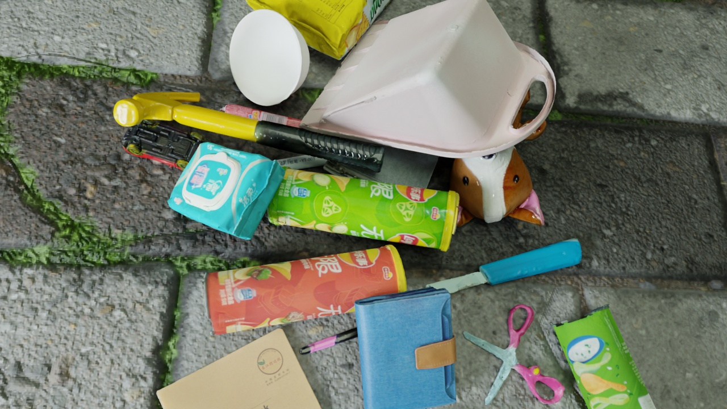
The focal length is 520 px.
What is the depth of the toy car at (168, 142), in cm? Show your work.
Edge pixels: (125, 132), (193, 153)
True size parallel to the image plane ≈ 8.8 cm
Size in the image = sqrt((193 - 125)^2 + (153 - 132)^2) = 71 px
Distance = focal length * true size / size in the image = 520 * 8.8 / 71 = 64.5 cm
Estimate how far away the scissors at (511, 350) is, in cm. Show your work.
Edge pixels: (516, 305), (555, 403)
True size parallel to the image plane ≈ 12.6 cm
Size in the image = sqrt((555 - 516)^2 + (403 - 305)^2) = 105 px
Distance = focal length * true size / size in the image = 520 * 12.6 / 105 = 62.4 cm
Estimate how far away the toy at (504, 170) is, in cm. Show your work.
Edge pixels: (529, 90), (529, 222)
True size parallel to the image plane ≈ 16.7 cm
Size in the image = 222 - 90 = 132 px
Distance = focal length * true size / size in the image = 520 * 16.7 / 132 = 65.8 cm
